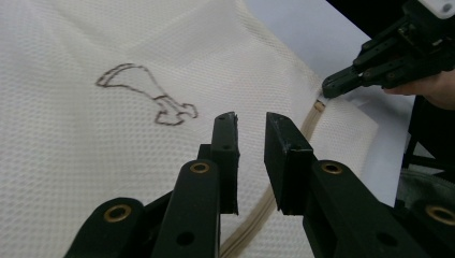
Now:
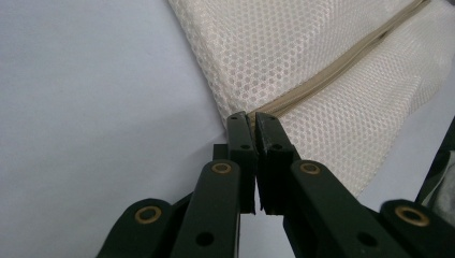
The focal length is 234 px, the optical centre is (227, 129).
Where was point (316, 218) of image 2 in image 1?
on the gripper
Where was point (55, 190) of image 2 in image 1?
out of view
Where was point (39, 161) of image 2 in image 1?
out of view
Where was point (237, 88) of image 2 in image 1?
out of view
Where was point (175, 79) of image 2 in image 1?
out of view
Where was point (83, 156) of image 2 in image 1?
out of view
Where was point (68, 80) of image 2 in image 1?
out of view
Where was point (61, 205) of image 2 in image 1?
out of view
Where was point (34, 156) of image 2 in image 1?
out of view
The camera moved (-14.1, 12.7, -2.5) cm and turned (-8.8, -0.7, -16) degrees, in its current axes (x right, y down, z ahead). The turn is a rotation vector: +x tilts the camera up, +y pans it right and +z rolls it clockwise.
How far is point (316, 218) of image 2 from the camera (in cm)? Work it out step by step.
Match in image 1: it moves with the camera, so can't triangulate
Depth ≈ 5.7 cm
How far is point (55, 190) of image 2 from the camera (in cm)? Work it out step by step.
Match in image 1: out of view, so can't triangulate
Depth ≈ 9.4 cm
